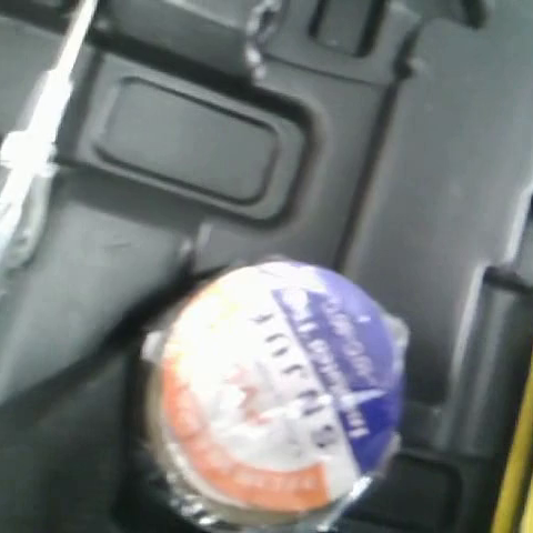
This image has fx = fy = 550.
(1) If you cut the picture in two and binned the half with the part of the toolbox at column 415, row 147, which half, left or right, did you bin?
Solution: Right.
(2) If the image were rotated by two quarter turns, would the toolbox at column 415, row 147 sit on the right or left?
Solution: Left.
